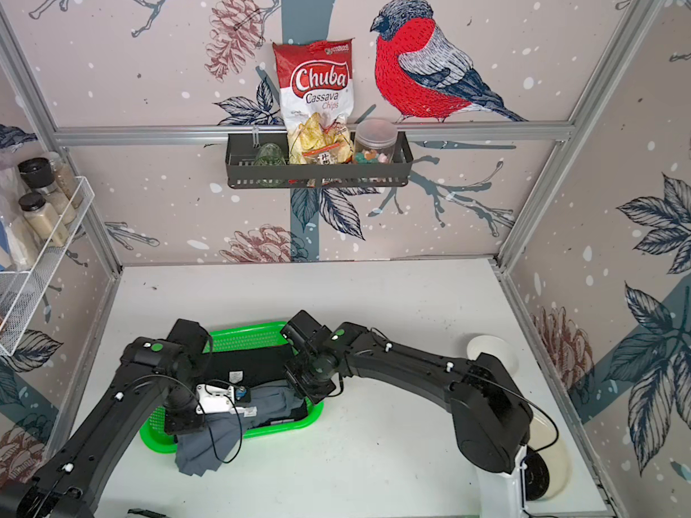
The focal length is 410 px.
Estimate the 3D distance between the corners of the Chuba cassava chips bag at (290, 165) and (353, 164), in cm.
14.3
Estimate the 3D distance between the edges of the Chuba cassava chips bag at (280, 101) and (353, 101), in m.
0.166
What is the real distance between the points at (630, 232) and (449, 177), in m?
0.426
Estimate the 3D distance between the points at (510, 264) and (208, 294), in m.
0.916
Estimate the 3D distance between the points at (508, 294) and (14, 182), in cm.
124.5
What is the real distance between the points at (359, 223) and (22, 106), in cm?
86.9
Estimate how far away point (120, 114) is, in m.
0.934
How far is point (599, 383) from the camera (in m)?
0.905
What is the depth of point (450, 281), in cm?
120.2
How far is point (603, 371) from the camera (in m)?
0.895
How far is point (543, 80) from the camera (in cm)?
88.5
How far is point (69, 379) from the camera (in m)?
1.037
